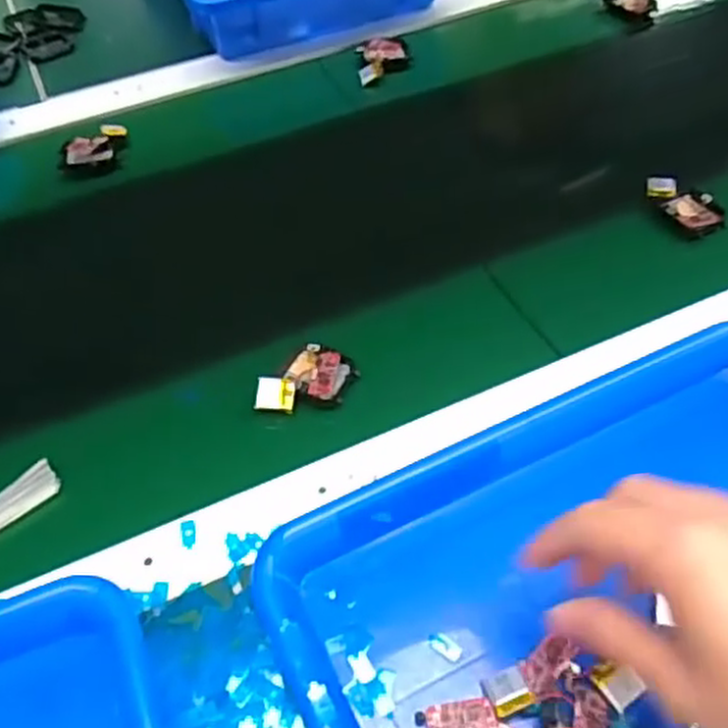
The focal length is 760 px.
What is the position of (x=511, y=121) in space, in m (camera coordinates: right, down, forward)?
(0.218, -0.358, 1.126)

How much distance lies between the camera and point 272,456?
44.9 centimetres

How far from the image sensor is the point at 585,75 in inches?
43.16

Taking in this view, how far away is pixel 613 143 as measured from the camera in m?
1.14

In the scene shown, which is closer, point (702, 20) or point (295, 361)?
point (295, 361)

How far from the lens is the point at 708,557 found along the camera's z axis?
10.13 inches

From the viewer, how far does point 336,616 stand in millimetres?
372

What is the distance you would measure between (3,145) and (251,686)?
1.658 feet

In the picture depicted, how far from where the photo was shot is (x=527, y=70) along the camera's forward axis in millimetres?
1093

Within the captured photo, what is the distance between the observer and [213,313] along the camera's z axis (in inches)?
29.28

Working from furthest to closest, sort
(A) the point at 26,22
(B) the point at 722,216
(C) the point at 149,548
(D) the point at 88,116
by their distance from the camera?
(A) the point at 26,22, (D) the point at 88,116, (B) the point at 722,216, (C) the point at 149,548

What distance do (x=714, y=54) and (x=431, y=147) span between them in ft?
1.32

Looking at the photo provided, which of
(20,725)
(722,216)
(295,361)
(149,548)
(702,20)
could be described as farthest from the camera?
(702,20)

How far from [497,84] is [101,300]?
2.243 ft

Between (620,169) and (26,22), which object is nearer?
(26,22)

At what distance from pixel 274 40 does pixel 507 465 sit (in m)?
0.47

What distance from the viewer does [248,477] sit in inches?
17.64

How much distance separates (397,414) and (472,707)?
16.9 cm

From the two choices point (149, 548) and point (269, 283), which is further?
point (269, 283)

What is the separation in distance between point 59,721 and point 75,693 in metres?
0.01

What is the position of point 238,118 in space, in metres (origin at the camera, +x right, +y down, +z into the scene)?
(-0.109, -0.214, 0.664)

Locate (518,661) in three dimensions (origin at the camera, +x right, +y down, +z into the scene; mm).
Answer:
(72, 139, 355)

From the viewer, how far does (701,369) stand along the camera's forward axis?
44.4 cm
